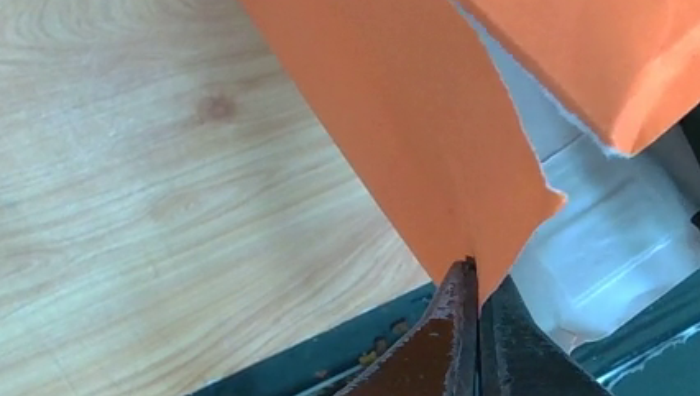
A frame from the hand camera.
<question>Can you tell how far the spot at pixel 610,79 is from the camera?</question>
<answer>Its depth is about 7.1 cm.</answer>
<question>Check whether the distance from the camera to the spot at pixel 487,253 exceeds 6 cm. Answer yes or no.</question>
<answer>yes</answer>
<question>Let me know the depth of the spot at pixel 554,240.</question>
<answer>The spot at pixel 554,240 sits about 18.7 cm away.</answer>
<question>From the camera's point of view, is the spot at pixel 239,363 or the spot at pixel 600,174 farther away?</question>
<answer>The spot at pixel 239,363 lies farther out.</answer>
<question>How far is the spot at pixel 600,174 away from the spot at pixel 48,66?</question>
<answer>Best guess: 22.5 cm.</answer>
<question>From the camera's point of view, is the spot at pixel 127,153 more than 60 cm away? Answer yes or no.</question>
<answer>no</answer>
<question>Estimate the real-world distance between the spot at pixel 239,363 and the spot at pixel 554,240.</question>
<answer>About 20.1 cm, straight-line.</answer>
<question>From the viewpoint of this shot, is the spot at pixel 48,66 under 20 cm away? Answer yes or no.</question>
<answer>no</answer>
